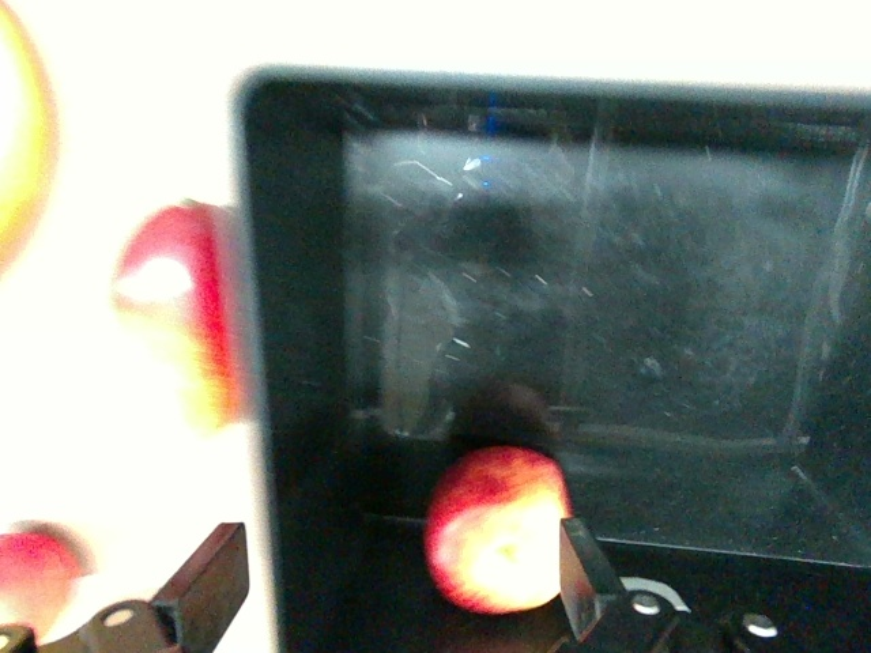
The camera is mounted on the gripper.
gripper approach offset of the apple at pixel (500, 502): 0.068m
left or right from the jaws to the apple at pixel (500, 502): Right
